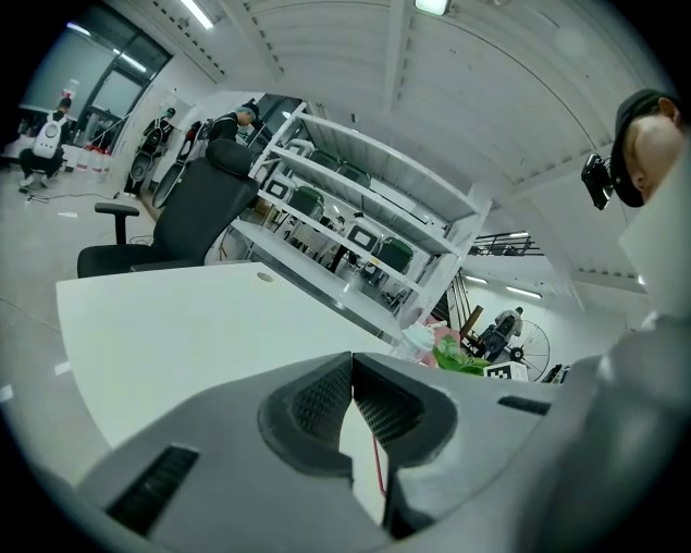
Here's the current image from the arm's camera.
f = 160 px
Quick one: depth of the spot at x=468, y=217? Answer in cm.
128 cm
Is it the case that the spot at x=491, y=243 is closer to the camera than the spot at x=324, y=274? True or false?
false
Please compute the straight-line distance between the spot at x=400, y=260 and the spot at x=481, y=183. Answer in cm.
160 cm
